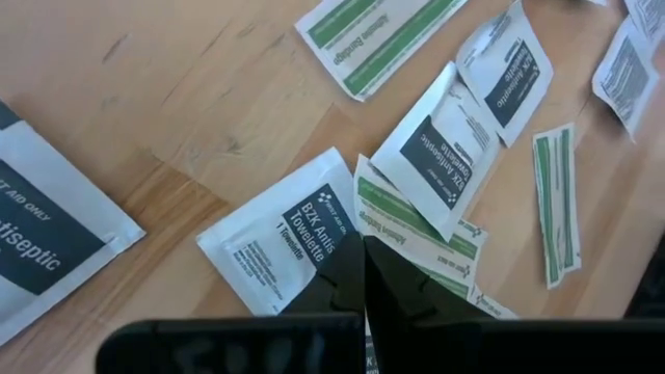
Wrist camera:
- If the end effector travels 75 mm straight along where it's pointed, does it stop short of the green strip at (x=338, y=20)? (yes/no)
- no
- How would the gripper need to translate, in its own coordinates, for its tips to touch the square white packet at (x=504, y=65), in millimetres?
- right: 66 mm, up: 56 mm and forward: 65 mm
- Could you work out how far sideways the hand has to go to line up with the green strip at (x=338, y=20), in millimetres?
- left: 9 mm
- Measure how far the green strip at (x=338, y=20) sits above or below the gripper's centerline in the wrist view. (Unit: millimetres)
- up: 71 mm
